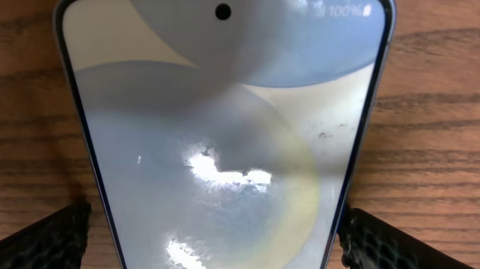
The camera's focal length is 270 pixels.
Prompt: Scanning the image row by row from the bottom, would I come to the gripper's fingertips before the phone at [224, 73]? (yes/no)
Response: Yes

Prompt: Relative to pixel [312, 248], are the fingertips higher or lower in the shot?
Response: Higher

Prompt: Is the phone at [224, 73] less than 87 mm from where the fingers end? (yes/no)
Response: Yes

